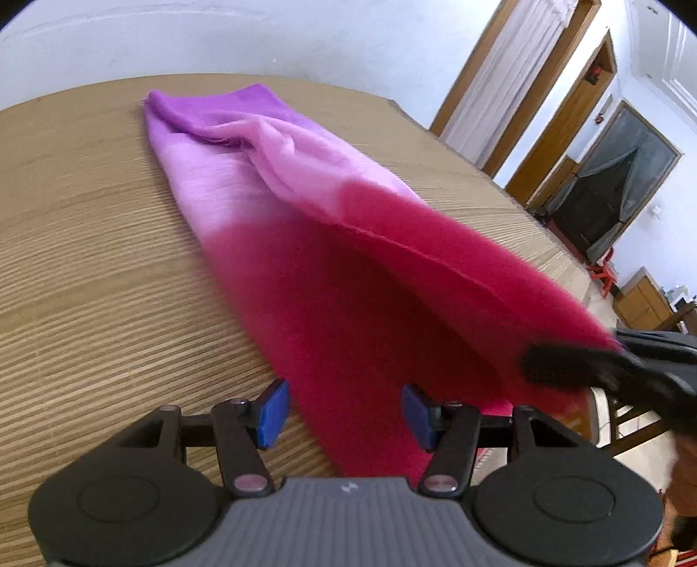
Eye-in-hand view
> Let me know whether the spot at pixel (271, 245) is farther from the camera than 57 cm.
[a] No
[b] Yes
a
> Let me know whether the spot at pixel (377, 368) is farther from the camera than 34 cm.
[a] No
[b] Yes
a
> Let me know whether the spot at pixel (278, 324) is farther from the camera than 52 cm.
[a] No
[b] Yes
a
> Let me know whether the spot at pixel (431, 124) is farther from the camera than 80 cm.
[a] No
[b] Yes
b
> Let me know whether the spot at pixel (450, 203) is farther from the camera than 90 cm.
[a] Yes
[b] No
b
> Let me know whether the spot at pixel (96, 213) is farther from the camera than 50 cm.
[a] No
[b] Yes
a
